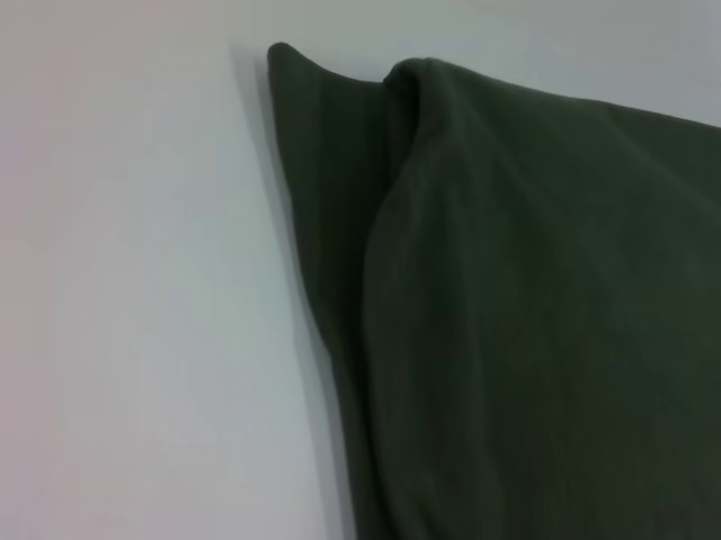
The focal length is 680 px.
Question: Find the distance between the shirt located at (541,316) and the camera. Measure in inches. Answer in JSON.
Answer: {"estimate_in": 10.1}

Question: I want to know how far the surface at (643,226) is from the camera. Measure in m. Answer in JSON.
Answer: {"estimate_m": 0.302}

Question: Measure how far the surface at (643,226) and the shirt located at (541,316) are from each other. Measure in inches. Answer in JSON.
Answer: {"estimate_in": 3.2}

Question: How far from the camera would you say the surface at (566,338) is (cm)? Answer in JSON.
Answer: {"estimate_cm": 25.4}

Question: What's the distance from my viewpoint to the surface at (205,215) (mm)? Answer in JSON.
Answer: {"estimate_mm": 226}

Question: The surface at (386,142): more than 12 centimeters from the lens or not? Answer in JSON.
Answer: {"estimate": true}

